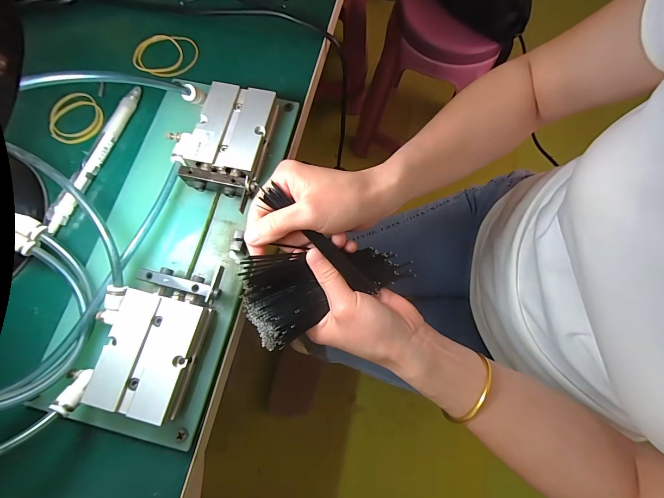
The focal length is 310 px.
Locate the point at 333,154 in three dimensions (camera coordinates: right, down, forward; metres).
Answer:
(0.006, -0.347, 1.123)

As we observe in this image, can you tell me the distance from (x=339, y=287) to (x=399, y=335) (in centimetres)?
5.6

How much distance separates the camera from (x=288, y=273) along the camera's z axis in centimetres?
24.0

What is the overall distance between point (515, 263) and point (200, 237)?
31.6 centimetres

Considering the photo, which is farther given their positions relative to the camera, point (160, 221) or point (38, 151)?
point (38, 151)

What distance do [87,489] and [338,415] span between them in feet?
2.533

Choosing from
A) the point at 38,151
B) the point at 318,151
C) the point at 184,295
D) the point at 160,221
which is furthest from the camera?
the point at 318,151

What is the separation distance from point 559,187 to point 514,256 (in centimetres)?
8.2

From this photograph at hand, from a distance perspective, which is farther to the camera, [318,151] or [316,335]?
[318,151]

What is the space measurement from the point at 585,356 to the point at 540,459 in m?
0.094

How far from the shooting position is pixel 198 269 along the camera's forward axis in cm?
23.3

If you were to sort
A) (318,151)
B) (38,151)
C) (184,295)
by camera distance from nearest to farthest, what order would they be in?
(184,295) → (38,151) → (318,151)

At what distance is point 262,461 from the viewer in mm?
824

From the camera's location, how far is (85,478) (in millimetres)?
206

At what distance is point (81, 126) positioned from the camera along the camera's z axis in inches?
10.97

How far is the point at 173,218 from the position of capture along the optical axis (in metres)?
0.243

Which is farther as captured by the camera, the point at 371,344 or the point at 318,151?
the point at 318,151

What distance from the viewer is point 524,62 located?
270 millimetres

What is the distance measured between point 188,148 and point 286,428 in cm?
84.5

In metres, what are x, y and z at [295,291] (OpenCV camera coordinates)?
(-0.028, 0.032, 0.236)

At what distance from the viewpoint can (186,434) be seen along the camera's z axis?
20.2cm

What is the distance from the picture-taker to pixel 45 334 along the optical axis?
22.6 cm

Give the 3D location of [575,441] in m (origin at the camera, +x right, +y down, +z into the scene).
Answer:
(0.178, 0.141, 0.224)
